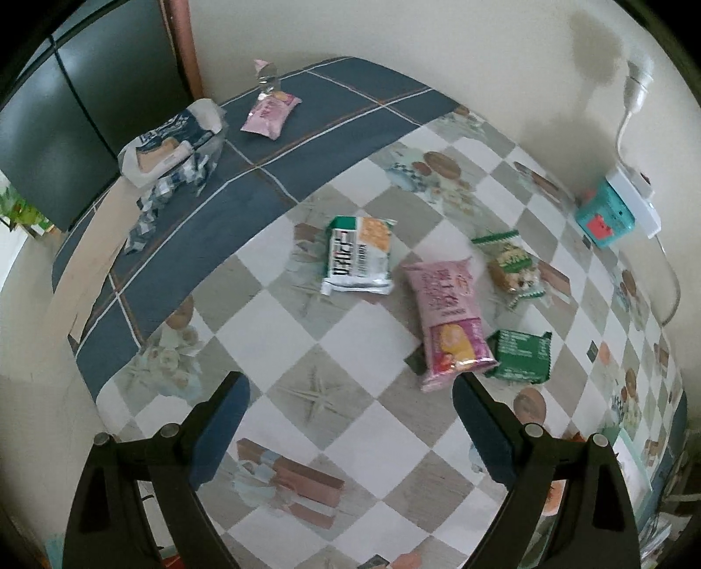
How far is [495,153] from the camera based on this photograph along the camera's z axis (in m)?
0.309

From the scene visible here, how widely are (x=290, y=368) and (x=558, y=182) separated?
47.3 centimetres

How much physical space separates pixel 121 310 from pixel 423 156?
0.387 m

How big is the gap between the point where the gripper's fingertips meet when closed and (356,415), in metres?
0.085

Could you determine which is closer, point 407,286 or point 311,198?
point 407,286

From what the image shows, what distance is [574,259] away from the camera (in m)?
0.262

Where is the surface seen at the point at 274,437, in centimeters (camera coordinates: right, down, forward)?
(-5.8, 10.7, 18.5)

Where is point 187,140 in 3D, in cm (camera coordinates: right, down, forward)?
(-19.5, -19.3, 23.9)

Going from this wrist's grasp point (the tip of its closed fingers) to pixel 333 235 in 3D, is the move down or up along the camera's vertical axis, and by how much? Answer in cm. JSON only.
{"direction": "up", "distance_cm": 8.8}

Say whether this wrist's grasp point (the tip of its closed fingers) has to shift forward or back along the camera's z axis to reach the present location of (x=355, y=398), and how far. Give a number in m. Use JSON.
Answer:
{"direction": "forward", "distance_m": 0.070}

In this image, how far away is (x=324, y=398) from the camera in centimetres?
19.9

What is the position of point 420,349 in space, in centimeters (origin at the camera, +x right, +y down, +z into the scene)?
(5.9, 4.1, 21.6)

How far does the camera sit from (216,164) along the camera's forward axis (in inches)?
10.15

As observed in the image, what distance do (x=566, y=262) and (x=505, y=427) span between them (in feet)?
1.022

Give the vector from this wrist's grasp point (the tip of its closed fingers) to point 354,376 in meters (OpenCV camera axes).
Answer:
(0.004, 0.025, 0.075)

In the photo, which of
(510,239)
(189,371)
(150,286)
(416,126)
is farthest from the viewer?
(416,126)

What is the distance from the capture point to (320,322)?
21.7 centimetres

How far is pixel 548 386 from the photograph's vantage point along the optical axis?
21.0 centimetres

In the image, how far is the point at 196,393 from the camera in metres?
0.190

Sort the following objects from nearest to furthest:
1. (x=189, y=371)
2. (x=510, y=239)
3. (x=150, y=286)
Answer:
1. (x=189, y=371)
2. (x=150, y=286)
3. (x=510, y=239)

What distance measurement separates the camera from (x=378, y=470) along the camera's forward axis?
0.597 feet

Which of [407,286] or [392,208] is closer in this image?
[407,286]

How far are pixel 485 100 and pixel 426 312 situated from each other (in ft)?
1.309

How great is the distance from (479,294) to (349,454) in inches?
7.20

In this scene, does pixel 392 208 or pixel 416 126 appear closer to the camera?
pixel 392 208

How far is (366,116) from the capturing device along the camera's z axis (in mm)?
310

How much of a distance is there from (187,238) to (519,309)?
13.54 inches
